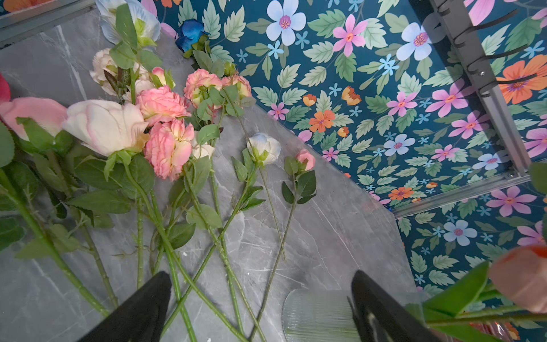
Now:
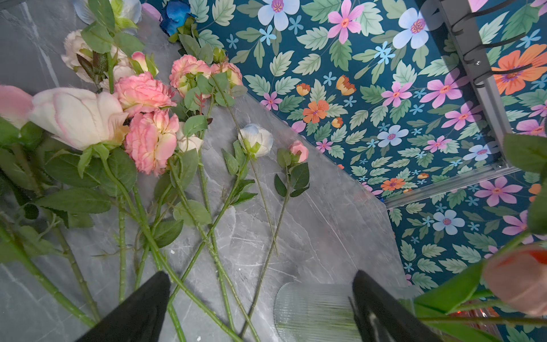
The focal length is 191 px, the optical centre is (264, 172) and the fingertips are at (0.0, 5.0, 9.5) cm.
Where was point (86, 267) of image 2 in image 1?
[107, 265]
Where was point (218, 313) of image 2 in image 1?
[228, 316]
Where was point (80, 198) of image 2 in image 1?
[105, 200]
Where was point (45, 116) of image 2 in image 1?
[77, 125]
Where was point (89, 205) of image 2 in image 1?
[112, 206]
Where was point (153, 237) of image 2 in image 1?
[168, 238]
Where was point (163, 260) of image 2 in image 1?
[177, 261]
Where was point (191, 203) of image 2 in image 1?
[203, 207]
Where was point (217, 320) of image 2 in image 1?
[227, 322]
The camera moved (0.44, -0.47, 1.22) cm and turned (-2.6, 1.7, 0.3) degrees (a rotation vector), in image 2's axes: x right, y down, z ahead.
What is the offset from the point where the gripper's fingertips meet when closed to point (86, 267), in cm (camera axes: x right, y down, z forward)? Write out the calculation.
Same point in image 1: (107, 265)
Lens distortion: small
Without the rotation = (107, 265) rotated by (2.6, -1.7, -0.3) degrees = (101, 257)
Shift in x = 101 − 86 = 15 px
Pixels from centre = 101 − 264 = -163 px
Depth = (focal length × move right − pixels from centre × move ahead) ÷ shift = (191 × 0.44 − (-163) × 1.22) ÷ 15 = (84.04 − (-198.86)) ÷ 15 = 282.9 ÷ 15 = 18.9 cm
Right of the camera ≈ -17.7 cm
Down from the camera ≈ 8.8 cm
From the fingertips = (right, down, depth) − fingertips = (-17.7, 8.8, 18.9) − (0.0, 5.0, 9.5) = (-17.7, 3.8, 9.4) cm
Between the fingers? no
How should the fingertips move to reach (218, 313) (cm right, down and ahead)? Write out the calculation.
Same point in image 1: (228, 316)
Lens distortion: small
Without the rotation = (228, 316) rotated by (2.6, -1.7, -0.3) degrees = (224, 304)
Shift in y = 304 − 313 = -9 px, too small to triangulate
Estimated depth ≈ 26.0 cm
Right of the camera ≈ -6.2 cm
Down from the camera ≈ 18.1 cm
From the fingertips = (right, down, depth) − fingertips = (-6.2, 18.1, 26.0) − (0.0, 5.0, 9.5) = (-6.2, 13.1, 16.5) cm
Between the fingers? no
